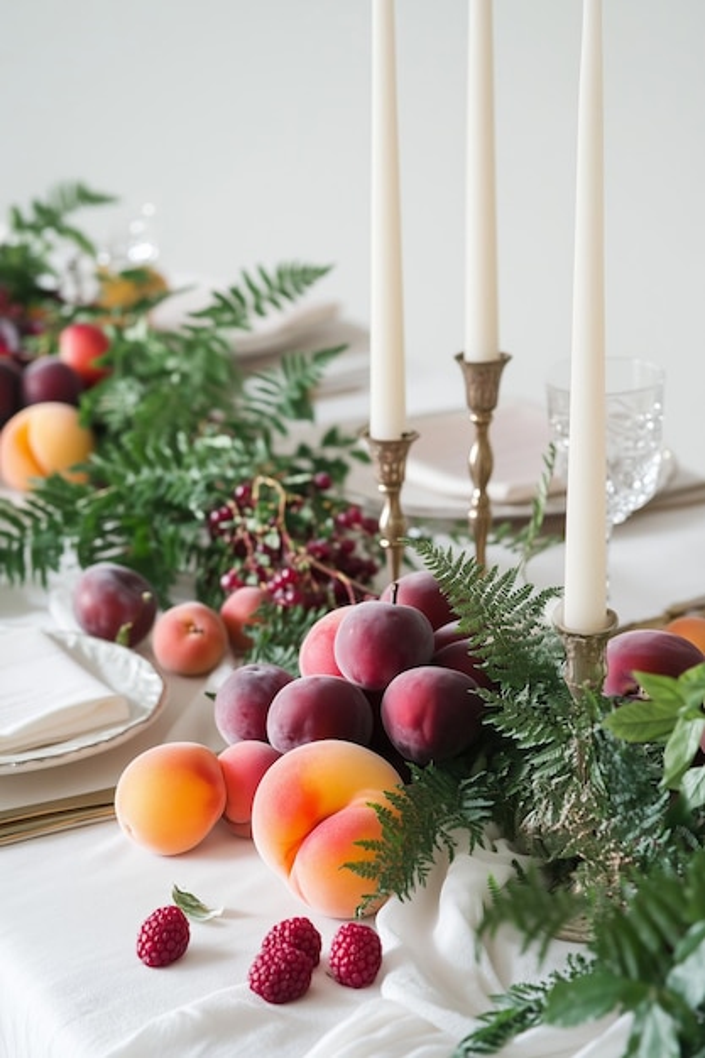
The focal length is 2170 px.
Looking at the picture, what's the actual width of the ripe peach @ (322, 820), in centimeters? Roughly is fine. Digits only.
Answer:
7
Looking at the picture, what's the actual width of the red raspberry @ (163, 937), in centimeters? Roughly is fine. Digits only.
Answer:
2
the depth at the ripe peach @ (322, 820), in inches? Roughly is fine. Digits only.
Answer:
38
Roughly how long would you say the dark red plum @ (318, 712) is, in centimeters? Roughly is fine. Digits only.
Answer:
5
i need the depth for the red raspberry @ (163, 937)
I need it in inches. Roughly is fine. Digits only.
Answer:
36
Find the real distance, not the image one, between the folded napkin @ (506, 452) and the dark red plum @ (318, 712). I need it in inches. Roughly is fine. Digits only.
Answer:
21
